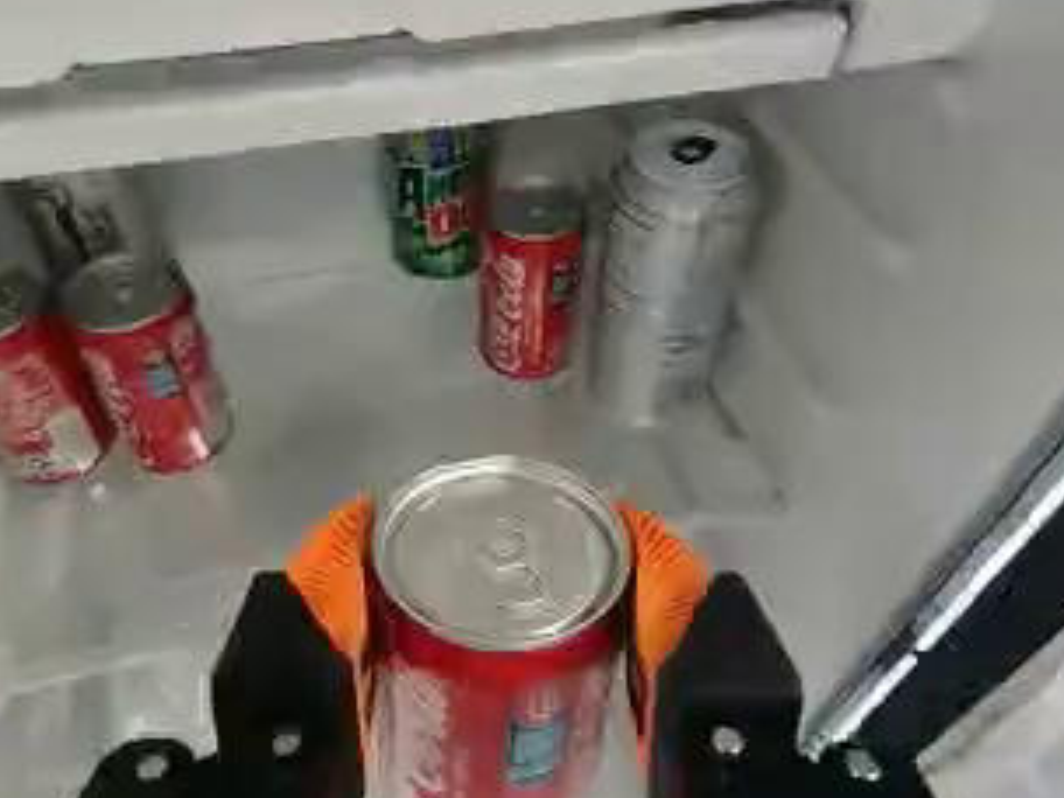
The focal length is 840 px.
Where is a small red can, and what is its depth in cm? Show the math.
Location: (131, 309)
Edge pixels: (106, 256), (194, 466)
Size in the image = √((194 − 106)² + (466 − 256)²) = 228 px
Actual size ≈ 11.0 cm
Distance = focal length × actual size ÷ size in the image = 840 × 11.0 ÷ 228 = 40.5 cm
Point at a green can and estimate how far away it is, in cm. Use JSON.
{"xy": [435, 169], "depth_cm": 47.8}
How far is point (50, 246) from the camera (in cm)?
40.4
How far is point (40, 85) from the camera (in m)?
0.205
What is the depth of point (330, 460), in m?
0.467
